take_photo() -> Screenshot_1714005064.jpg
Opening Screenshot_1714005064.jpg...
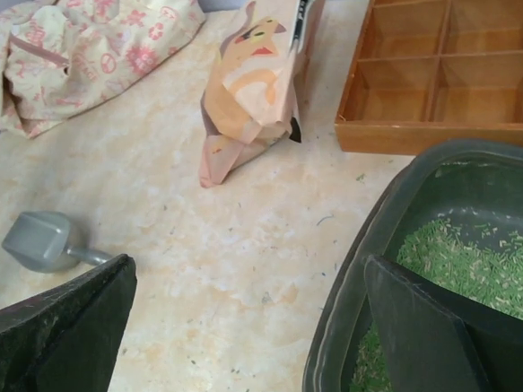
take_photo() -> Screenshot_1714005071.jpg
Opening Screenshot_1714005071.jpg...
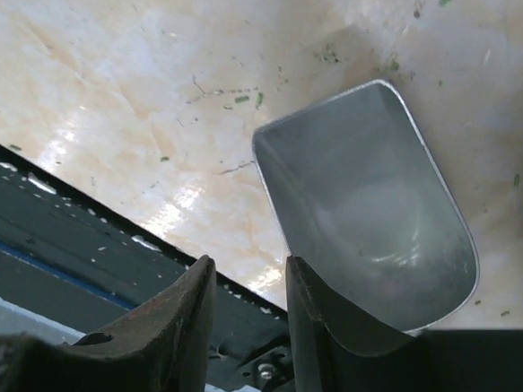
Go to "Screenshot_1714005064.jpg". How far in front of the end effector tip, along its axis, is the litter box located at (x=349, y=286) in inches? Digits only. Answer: 1.6
